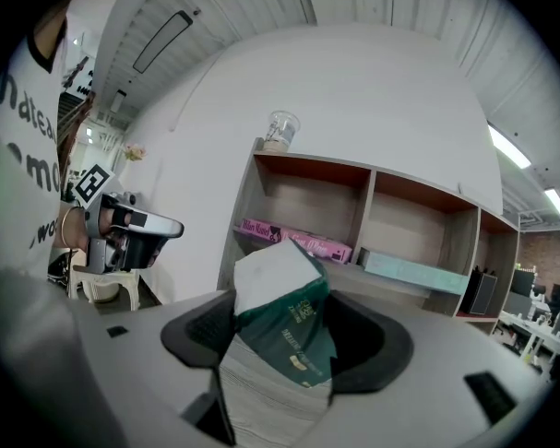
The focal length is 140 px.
(1) The spot at pixel (295, 170) or the spot at pixel (244, 339): which one is farther away from the camera?
Solution: The spot at pixel (295, 170) is further away.
(2) From the camera, how far is the spot at pixel (258, 98)?
Solution: It's roughly 21.8 inches from the lens.
(3) nearer the camera? the spot at pixel (291, 223) or the spot at pixel (343, 241)
Solution: I'd say the spot at pixel (343, 241).
(4) Guess how far the spot at pixel (374, 128) is from the lens.
Solution: 14.7 inches, roughly.
(5) Estimate depth: the spot at pixel (344, 218).
Solution: Around 15.4 inches.
(6) Now find how far the spot at pixel (244, 339) is from the spot at pixel (344, 218).
Solution: Around 15.4 inches, point to point.
(7) Estimate the distance that separates the spot at pixel (295, 170) and the spot at pixel (343, 241).
Solution: 9.9 inches
(8) How far apart are the spot at pixel (291, 223) and the spot at pixel (374, 128) in real space, point to point?
Solution: It's about 17.4 inches.
